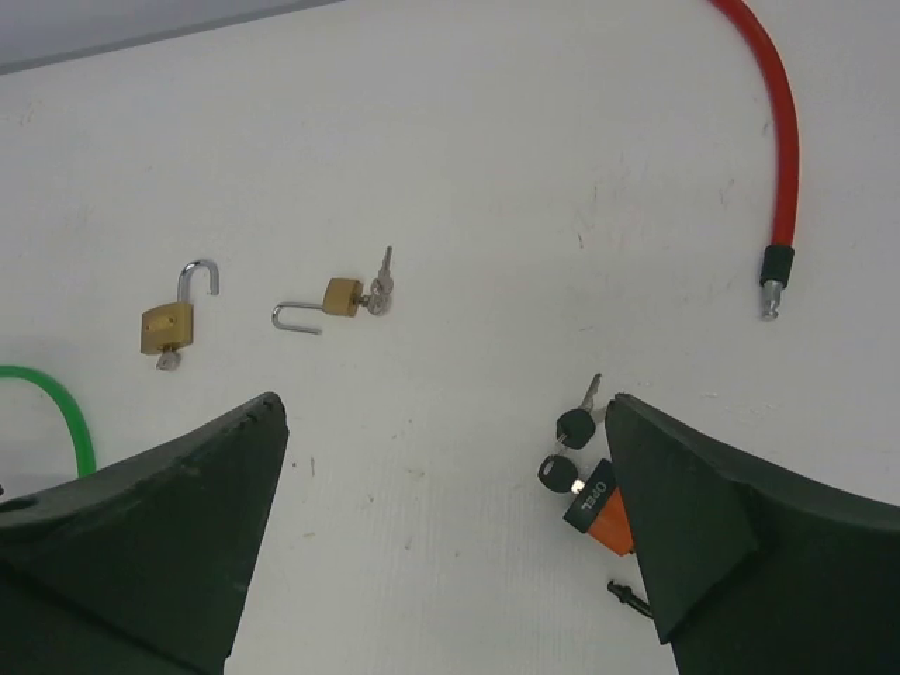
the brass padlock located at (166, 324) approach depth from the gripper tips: 239 millimetres
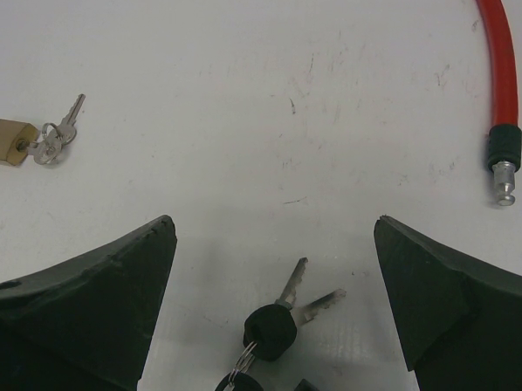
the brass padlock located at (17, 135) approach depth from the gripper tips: 82 millimetres
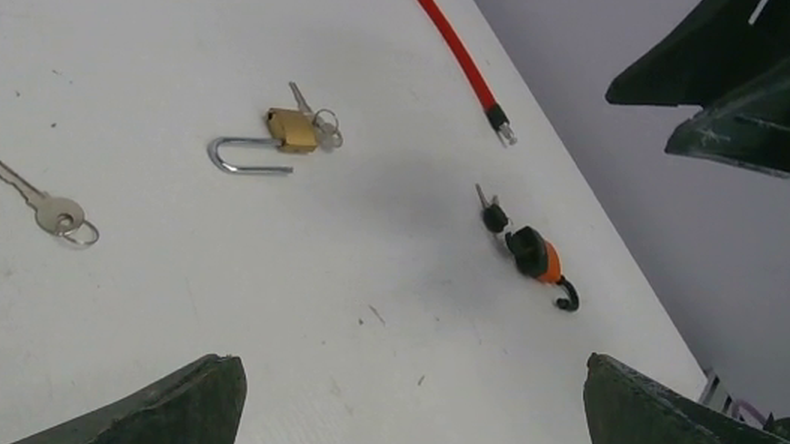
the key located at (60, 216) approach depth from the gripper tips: 111 millimetres
